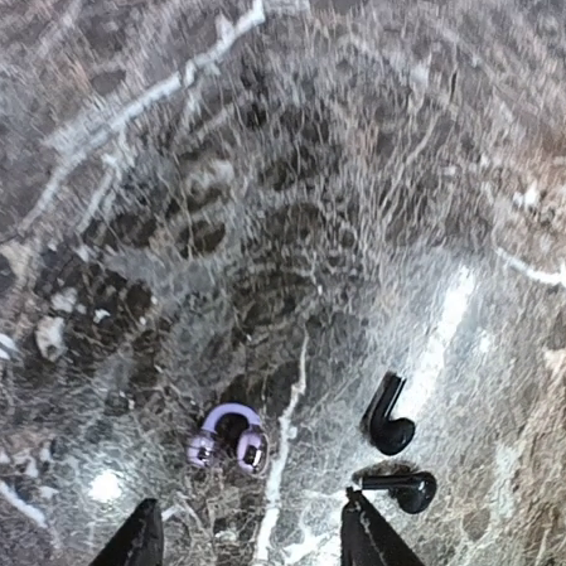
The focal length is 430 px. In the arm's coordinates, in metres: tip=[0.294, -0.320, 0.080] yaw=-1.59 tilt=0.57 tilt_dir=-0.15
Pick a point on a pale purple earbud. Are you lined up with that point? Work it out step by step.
Pale purple earbud: at (252, 451)
Going straight down, the gripper lands at: (240, 461)
Gap right in the image ≈ 0.005 m
Gap up in the image ≈ 0.003 m
Image right, in the arm's axes = (cos(yaw), sin(yaw)) = (cos(-1.59), sin(-1.59)) = (-0.019, -1.000)
Image up, in the arm's axes = (-sin(yaw), cos(yaw)) = (1.000, -0.019)
Move = gap right × image right + gap up × image up = 0.005 × (-0.019, -1.000) + 0.003 × (1.000, -0.019) = (0.003, -0.005) m
New position = tip + move = (0.294, -0.320) + (0.003, -0.005) = (0.297, -0.325) m
Length of the move = √(0.003² + (-0.005)²) = 0.006 m
Lined up (within 0.02 m)? 0.006 < 0.02, so yes
